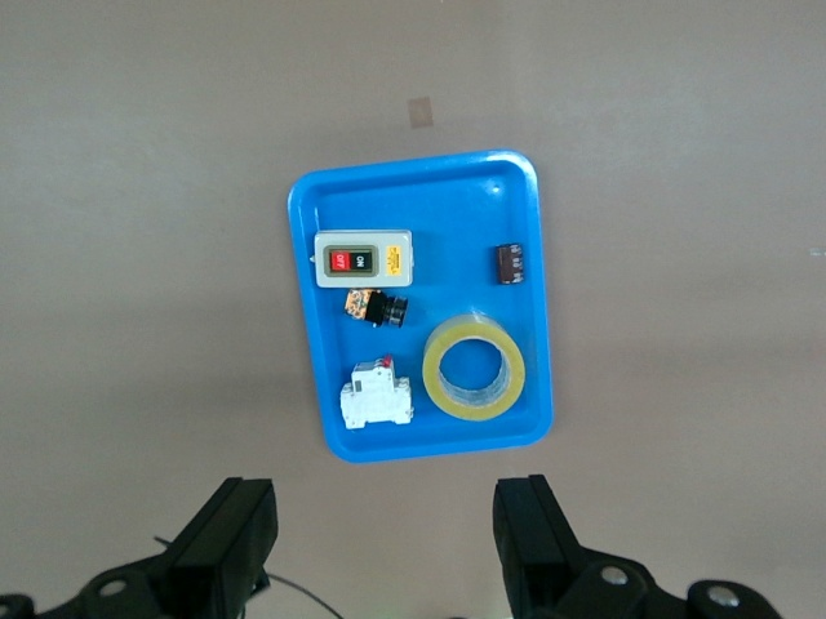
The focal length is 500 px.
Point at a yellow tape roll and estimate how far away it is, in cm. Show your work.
Position in the image: (474, 405)
Edge pixels: (473, 314), (473, 419)
Size in pixels = 419 − 314 = 105 px
Real size ≈ 11.9 cm
Depth = focal length × real size ÷ size in pixels = 500 × 11.9 ÷ 105 = 56.7 cm
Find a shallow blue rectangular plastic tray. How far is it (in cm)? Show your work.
Position in the image: (471, 203)
Edge pixels: (408, 161), (443, 453)
Size in pixels = √((443 − 408)² + (453 − 161)²) = 294 px
Real size ≈ 33.2 cm
Depth = focal length × real size ÷ size in pixels = 500 × 33.2 ÷ 294 = 56.5 cm
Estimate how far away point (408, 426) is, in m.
0.605
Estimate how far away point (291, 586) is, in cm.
65.5
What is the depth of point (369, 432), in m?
0.599
